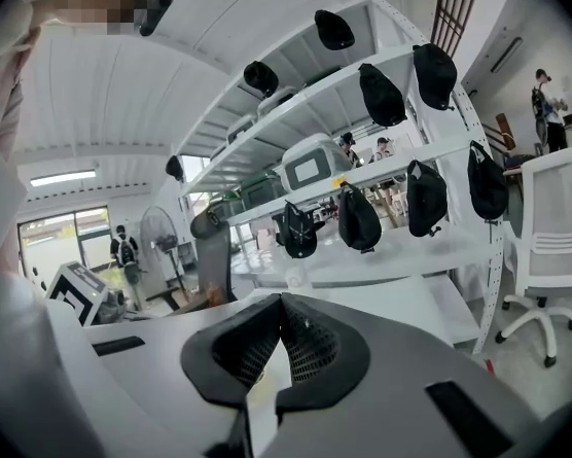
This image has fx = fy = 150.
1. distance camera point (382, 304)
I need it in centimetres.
Approximately 35.1 centimetres
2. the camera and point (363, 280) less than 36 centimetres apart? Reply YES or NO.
NO
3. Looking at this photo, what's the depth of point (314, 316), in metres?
Approximately 0.079 metres
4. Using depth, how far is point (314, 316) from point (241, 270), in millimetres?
Approximately 1126 millimetres
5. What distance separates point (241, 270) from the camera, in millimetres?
Approximately 1117 millimetres
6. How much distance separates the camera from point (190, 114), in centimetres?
Approximately 180.6 centimetres
